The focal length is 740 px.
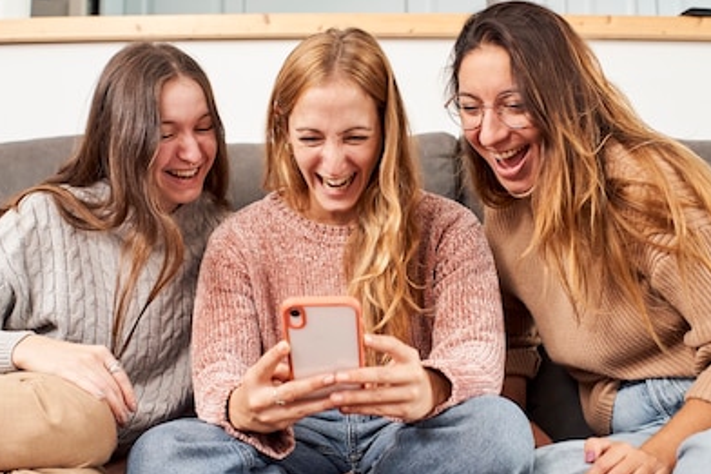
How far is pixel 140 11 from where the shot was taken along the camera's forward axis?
2965 millimetres

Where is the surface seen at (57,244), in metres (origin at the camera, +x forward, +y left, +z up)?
(1.01, 0.41, -0.01)

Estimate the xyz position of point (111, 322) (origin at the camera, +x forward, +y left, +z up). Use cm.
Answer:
(102, 33, -12)

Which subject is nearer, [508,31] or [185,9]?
[508,31]

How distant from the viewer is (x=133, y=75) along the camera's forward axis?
1.04 meters

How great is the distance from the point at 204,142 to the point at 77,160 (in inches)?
7.4

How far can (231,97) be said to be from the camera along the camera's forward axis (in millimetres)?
1571

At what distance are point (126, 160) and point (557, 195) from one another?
581 millimetres

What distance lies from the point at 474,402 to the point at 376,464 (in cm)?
14

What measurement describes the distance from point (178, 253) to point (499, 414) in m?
0.50

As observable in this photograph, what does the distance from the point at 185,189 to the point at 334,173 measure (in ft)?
0.84

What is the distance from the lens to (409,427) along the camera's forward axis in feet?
2.74

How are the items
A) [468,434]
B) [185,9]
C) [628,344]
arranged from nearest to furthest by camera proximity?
[468,434], [628,344], [185,9]

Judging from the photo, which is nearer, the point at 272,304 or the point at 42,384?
the point at 42,384

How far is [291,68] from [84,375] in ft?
1.54

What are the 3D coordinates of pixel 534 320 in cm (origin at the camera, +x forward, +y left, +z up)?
(108, -26, -12)

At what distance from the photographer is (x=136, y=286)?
1.03 metres

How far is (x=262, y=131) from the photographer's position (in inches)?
61.6

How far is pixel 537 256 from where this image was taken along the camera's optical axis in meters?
1.00

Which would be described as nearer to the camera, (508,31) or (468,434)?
(468,434)

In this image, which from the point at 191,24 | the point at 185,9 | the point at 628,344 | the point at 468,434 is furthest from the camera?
the point at 185,9

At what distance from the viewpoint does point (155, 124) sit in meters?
1.03

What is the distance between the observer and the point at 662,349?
3.01 feet
